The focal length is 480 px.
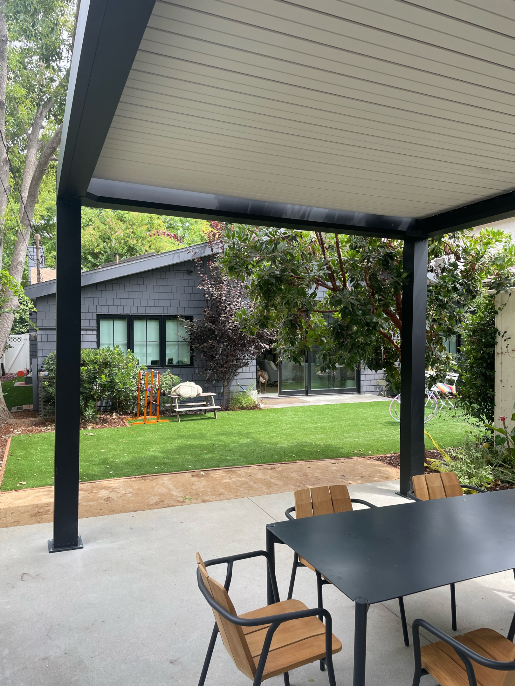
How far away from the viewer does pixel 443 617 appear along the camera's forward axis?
298 cm

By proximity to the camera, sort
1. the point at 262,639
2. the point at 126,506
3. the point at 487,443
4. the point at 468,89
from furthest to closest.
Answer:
the point at 487,443 → the point at 126,506 → the point at 468,89 → the point at 262,639

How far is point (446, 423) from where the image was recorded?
32.3 ft

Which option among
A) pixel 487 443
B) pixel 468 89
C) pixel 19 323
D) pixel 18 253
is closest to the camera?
pixel 468 89

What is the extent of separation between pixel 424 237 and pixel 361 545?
3.74 m

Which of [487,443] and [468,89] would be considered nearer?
[468,89]

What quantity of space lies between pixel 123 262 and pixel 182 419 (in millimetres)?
4072

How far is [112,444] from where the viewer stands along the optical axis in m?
7.86

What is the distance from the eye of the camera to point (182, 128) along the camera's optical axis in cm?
297

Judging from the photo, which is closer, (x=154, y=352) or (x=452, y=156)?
(x=452, y=156)

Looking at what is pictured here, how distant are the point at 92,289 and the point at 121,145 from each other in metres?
8.20

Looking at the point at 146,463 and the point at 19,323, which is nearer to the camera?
the point at 146,463

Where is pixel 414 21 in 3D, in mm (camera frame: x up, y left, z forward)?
(1335, -650, 1995)

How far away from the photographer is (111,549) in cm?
392

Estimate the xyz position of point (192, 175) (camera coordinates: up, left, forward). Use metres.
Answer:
(1.32, 0.51, 3.80)

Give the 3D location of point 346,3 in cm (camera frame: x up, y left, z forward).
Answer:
(132, -35, 187)

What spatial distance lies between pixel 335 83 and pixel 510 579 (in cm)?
352

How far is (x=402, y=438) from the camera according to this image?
5355mm

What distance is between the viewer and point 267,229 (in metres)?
6.43

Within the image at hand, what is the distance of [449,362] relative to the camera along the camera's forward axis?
6.11m

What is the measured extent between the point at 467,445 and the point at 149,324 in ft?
25.5

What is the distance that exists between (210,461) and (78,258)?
381 centimetres

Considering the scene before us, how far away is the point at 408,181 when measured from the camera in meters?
3.95
